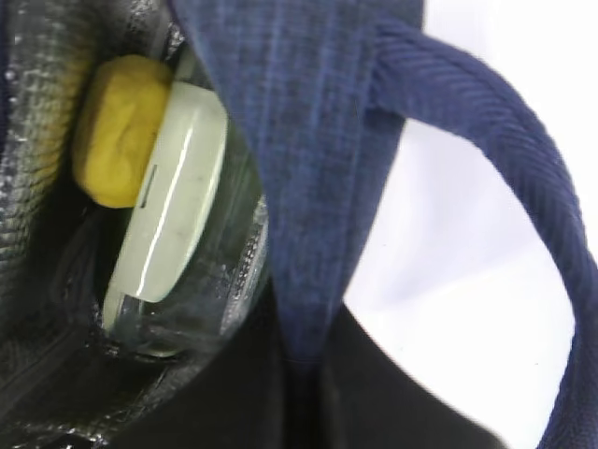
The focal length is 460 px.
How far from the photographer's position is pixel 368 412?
0.209 feet

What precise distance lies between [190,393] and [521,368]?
297 millimetres

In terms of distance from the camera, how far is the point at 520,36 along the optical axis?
30.7 cm

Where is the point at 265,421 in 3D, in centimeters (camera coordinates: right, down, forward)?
(-0.5, 2.9, 6.2)

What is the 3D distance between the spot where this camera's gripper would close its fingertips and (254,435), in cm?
6.4

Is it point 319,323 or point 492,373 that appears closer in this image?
point 319,323

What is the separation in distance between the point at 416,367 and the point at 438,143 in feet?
0.482

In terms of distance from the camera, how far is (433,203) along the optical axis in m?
0.301

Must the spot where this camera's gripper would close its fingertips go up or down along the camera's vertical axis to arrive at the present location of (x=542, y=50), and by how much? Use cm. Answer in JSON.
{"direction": "up", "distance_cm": 12.9}

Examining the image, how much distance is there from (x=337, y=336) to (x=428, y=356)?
0.239 m

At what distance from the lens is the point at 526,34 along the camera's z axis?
30.7cm

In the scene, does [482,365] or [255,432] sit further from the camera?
[482,365]

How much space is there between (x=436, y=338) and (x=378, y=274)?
0.057m

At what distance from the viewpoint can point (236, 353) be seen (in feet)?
0.270

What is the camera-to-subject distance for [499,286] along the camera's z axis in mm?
304

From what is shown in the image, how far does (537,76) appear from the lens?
307 millimetres

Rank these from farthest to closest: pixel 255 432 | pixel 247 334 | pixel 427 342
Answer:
1. pixel 427 342
2. pixel 247 334
3. pixel 255 432

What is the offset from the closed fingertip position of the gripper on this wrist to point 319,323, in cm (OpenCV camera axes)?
(0.5, -0.2, -2.8)

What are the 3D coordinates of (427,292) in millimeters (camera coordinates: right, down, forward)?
(83, 56, 301)

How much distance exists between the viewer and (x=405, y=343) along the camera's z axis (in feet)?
0.987

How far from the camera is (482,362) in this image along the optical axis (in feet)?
0.998

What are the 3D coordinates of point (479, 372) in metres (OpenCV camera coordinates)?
(0.118, 0.109, 0.304)

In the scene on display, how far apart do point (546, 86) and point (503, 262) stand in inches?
4.73

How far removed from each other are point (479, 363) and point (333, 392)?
27.1 cm

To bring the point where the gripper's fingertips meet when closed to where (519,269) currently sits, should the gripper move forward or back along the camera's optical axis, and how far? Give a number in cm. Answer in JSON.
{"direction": "forward", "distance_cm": 18.4}

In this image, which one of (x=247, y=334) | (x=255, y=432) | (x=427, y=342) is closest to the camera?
(x=255, y=432)

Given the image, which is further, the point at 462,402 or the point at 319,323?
the point at 462,402
